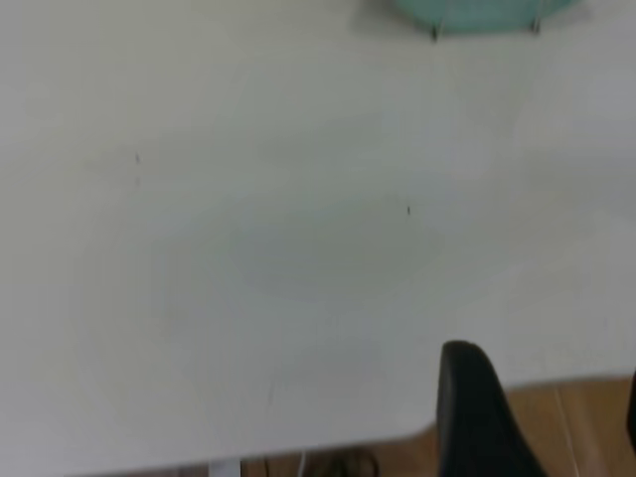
Operator: What distance separates the point at (228,262) from the camera in centimeters?
Robot: 45.1
Operator: Give me the range from the camera to the point at (364,145). [centimeters]
Robot: 48.2
Operator: Does the point at (292,147) fall at a range of less than 100 centimeters from the camera? (Y/N)
Robot: Y.
Operator: How far back from the lens is the point at (563,217) in centimeters?
Robot: 45.3
Operator: I'm wondering how far the point at (50,224) is from the point at (390,295). [centimeters]
Robot: 26.3
Operator: Camera-to-point at (193,210) range in centimeters?
Robot: 46.8
